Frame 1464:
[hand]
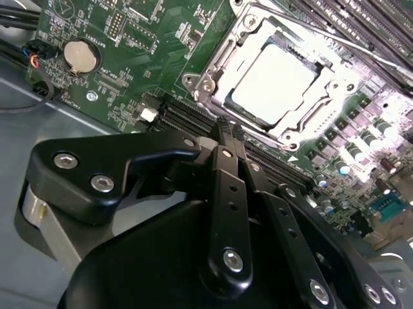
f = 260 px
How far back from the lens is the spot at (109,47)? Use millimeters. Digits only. 163
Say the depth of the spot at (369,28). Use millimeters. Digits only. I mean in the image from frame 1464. 151
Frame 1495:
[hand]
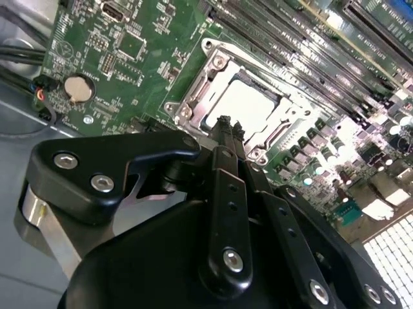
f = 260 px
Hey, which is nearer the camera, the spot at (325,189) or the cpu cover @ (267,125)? cpu cover @ (267,125)
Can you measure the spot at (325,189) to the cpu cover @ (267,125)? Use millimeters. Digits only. 97
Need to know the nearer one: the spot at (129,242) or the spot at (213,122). spot at (129,242)
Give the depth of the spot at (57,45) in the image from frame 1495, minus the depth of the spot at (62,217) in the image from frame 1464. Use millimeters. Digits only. 112
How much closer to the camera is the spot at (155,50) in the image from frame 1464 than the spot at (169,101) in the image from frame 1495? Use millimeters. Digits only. 38
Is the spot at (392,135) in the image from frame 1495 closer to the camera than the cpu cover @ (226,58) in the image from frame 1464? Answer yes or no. no
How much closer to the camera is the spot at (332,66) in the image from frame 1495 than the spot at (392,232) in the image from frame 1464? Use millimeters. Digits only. 33
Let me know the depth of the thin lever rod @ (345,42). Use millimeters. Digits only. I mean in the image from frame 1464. 156
